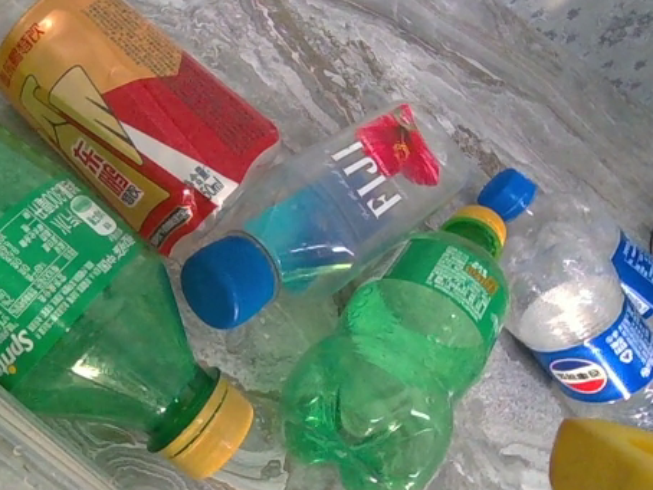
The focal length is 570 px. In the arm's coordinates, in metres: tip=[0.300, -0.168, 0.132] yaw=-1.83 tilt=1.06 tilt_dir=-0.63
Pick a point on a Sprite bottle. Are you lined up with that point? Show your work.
Sprite bottle: pixel (7, 243)
Spot straight below the gripper: (129, 485)
Error right in the picture: about -0.041 m
Error up in the picture: about 0.053 m
Picture right, in the arm's axes = (cos(yaw), sin(yaw)) = (cos(-1.83), sin(-1.83)) = (-0.256, -0.967)
Picture up, in the arm's axes = (-sin(yaw), cos(yaw)) = (0.967, -0.256)
Move = error right * picture right + error up * picture up = -0.041 * (-0.256, -0.967) + 0.053 * (0.967, -0.256) = (0.062, 0.026) m
Target = tip + move = (0.300, -0.168) + (0.062, 0.026) = (0.362, -0.142) m
Distance to move = sqrt(0.062^2 + 0.026^2) = 0.067 m
Lined up (within 0.02 m)? 0.067 >= 0.02, so no
